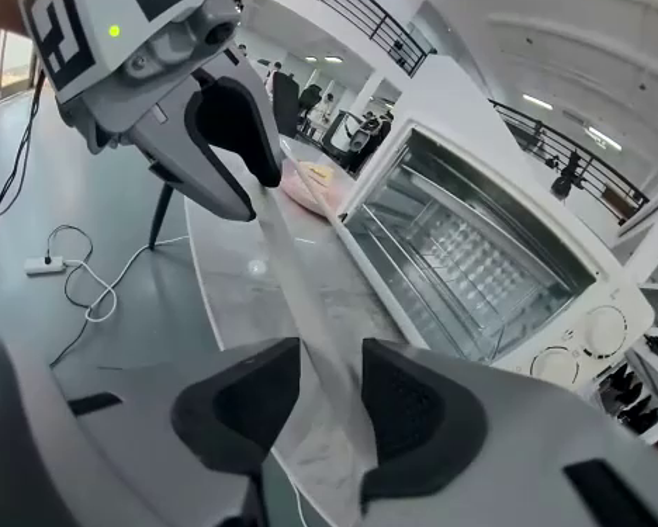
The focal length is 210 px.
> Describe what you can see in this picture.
Two grey robot grippers with black fingertips are at a long pale strip over a light table that holds a white toaster oven and a pink item, in a large room with cables on the floor, office chairs and black railings in the background.
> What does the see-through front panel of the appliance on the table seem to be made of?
It seems to be made of glass.
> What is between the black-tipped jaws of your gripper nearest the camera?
A long, pale, translucent strip
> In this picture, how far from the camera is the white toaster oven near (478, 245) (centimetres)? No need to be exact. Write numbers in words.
Forty centimetres
